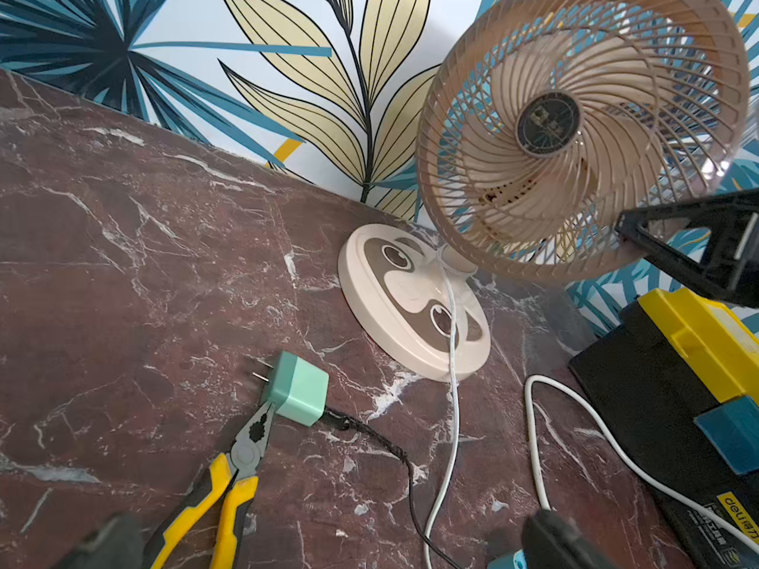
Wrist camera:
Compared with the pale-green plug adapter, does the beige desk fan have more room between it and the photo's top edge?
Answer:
no
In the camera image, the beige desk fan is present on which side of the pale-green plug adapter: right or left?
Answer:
right
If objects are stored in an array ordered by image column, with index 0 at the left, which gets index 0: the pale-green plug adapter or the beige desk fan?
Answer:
the pale-green plug adapter
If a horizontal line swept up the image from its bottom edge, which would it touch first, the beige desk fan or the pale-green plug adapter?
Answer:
the pale-green plug adapter
